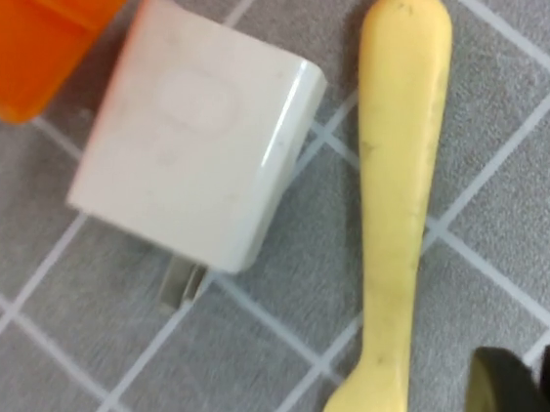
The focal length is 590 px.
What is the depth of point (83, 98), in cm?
16.5
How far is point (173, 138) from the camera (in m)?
0.13
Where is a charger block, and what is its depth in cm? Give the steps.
Pixel: (195, 137)
Opposite edges: (152, 242), (240, 33)
Apparent size = √((240 − 152)² + (242 − 33)²) = 227 px
Physical size ≈ 5.1 cm
Distance = focal length × physical size / apparent size = 590 × 5.1 / 227 = 13.3 cm
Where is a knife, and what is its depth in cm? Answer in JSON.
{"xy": [396, 245], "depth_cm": 14.9}
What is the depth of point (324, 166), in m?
0.16
